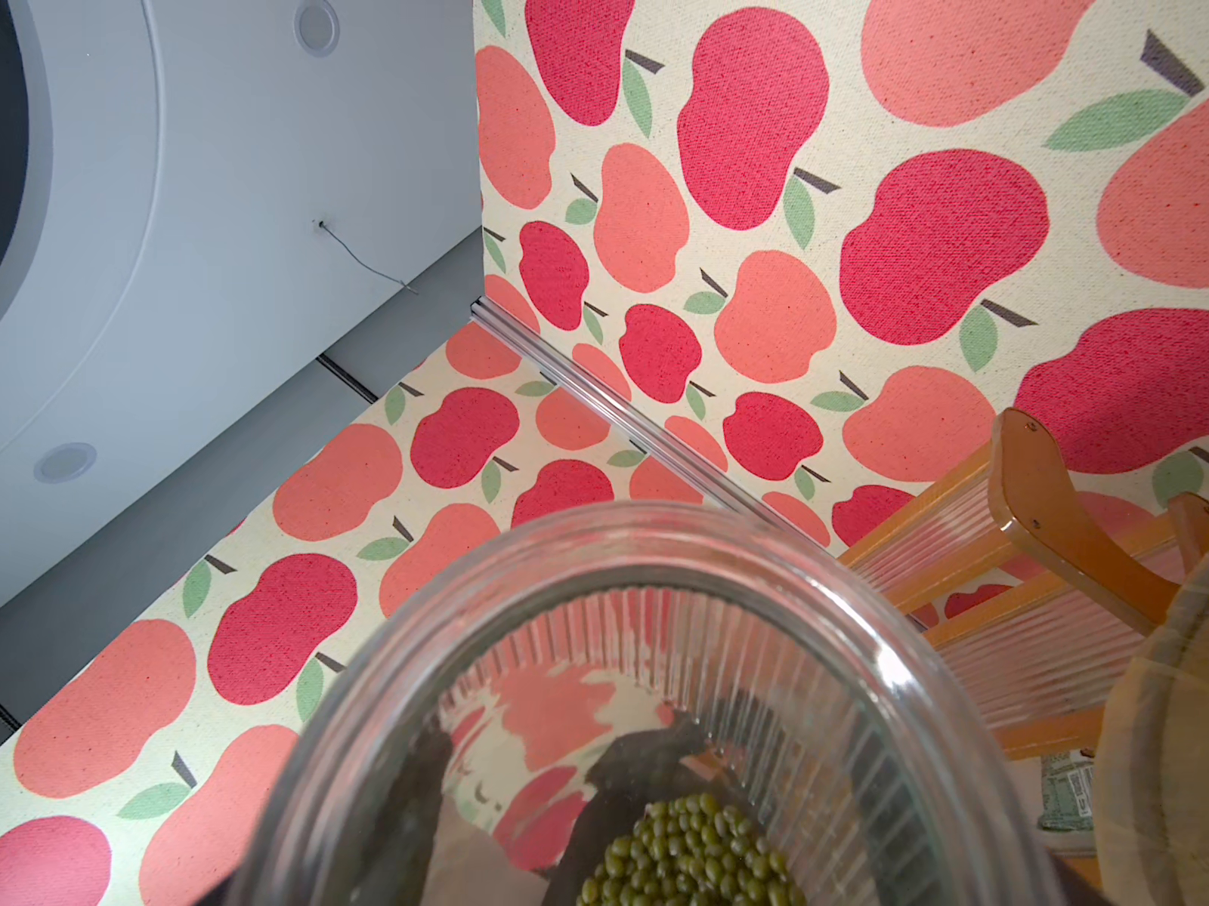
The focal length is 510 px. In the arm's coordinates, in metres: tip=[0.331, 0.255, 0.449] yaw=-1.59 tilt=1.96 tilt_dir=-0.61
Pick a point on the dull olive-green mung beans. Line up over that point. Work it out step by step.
Dull olive-green mung beans: at (689, 855)
Where the gripper would land: (719, 792)
Offset right in the image ≈ -0.010 m
Offset up in the image ≈ -0.001 m
Image right, in the arm's axes = (cos(yaw), sin(yaw)) = (cos(-1.59), sin(-1.59)) = (-0.019, -1.000)
Image up, in the arm's axes = (-sin(yaw), cos(yaw)) = (1.000, -0.019)
Move = offset right * image right + offset up * image up = -0.010 * (-0.019, -1.000) + (-0.001) * (1.000, -0.019) = (-0.001, 0.010) m
Target = tip + move = (0.331, 0.255) + (-0.001, 0.010) = (0.330, 0.265) m
Distance to move = sqrt((-0.001)^2 + 0.010^2) = 0.010 m
Already lined up (within 0.02 m)? 0.010 < 0.02, so yes
